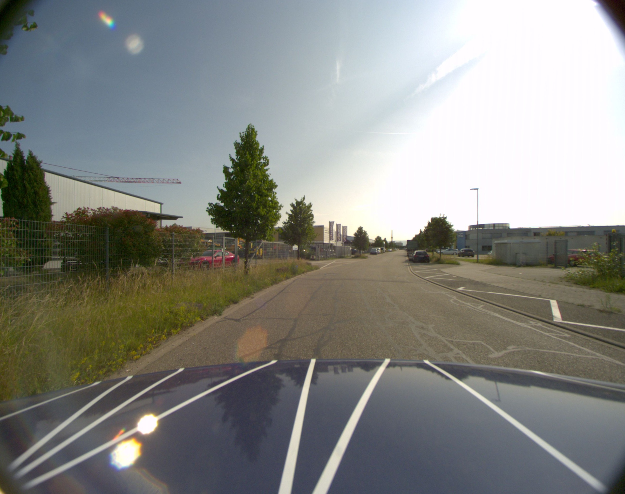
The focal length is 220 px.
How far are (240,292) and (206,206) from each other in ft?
12.4

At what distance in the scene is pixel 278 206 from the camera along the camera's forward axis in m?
9.41

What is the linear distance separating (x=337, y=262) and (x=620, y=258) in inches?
800

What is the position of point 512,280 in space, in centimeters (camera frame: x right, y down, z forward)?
(1015, 159, 1119)

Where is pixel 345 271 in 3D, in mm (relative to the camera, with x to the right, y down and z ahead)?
(2376, 1663, 16427)

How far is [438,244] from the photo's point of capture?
1005 inches

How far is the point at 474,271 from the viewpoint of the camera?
54.5 feet

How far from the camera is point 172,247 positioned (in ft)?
34.9

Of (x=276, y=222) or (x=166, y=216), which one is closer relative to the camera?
(x=276, y=222)

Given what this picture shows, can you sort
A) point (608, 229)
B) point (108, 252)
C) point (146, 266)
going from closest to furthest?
point (108, 252) → point (146, 266) → point (608, 229)

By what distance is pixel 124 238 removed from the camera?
22.8 ft

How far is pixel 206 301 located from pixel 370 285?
689 cm

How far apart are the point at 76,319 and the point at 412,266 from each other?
22.1 metres

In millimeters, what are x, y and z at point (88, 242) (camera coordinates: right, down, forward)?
(-6688, -196, 6504)

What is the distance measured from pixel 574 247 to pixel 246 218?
33.8m

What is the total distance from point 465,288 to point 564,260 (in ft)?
49.2

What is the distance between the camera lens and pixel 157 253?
8.27 meters

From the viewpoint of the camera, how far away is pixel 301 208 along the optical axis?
1656 centimetres

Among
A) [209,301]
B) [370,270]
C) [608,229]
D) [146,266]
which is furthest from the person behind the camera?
[608,229]

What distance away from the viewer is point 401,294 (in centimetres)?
815

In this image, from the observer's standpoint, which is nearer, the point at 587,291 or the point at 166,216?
the point at 587,291

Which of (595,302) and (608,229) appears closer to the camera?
(595,302)

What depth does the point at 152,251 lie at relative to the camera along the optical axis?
8.17 meters
